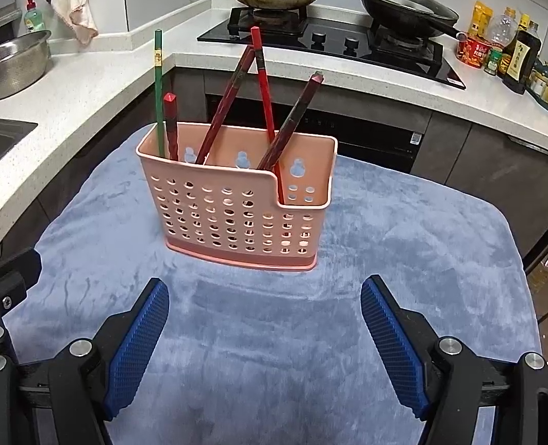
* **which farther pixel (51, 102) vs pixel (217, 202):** pixel (51, 102)
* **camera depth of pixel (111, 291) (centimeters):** 33
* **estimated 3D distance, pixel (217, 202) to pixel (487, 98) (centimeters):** 84
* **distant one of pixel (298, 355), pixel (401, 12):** pixel (401, 12)
